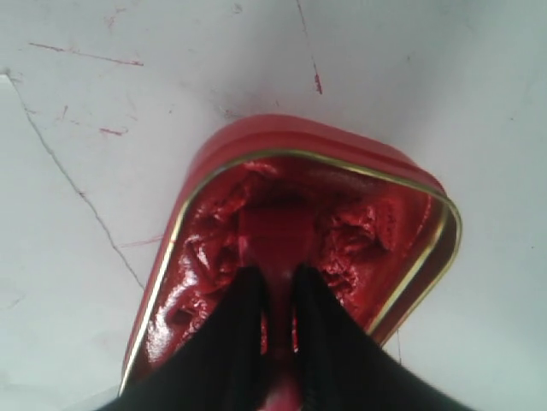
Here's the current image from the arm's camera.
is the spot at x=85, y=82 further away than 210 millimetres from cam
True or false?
False
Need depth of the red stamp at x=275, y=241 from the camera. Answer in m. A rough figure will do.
0.11
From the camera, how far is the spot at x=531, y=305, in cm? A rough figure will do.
22
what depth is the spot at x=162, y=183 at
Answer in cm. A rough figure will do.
17
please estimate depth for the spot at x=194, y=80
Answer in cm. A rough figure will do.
16
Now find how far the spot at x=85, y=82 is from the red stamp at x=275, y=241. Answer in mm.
101
